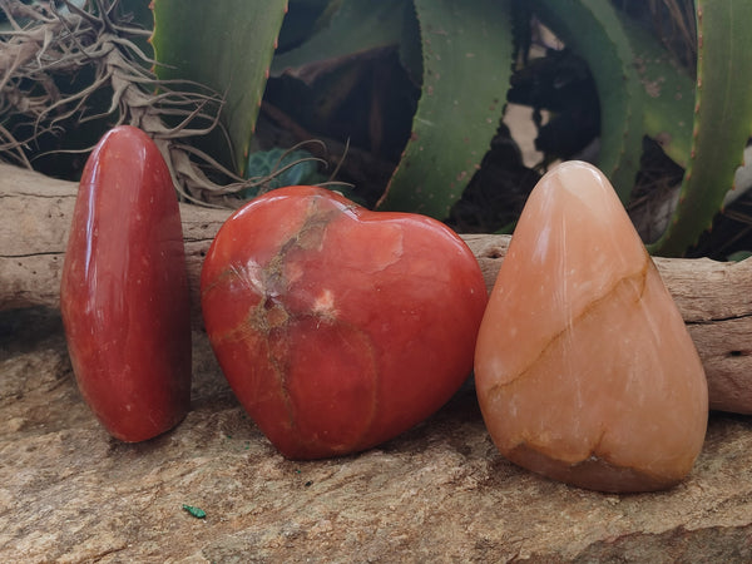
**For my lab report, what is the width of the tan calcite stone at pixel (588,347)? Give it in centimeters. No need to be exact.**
7

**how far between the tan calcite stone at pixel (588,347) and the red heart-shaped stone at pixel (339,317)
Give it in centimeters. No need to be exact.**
9

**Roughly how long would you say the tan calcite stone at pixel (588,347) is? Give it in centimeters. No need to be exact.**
11

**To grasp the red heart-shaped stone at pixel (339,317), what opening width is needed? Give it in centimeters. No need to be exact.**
11

